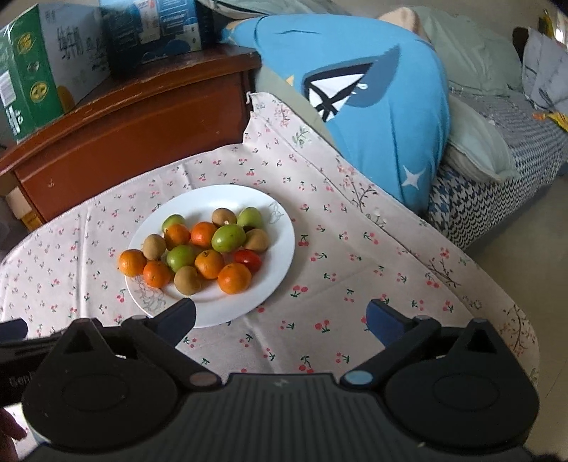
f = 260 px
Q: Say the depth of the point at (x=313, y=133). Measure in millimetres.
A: 286 millimetres.
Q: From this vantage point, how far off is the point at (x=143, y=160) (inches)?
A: 15.5 inches.
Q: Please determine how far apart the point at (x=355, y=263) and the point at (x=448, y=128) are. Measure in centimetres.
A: 16.9 centimetres.
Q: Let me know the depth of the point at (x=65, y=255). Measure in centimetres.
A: 30.8 centimetres.
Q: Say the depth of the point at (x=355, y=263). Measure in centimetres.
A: 27.7 centimetres.
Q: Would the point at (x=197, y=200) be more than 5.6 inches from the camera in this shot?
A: Yes.
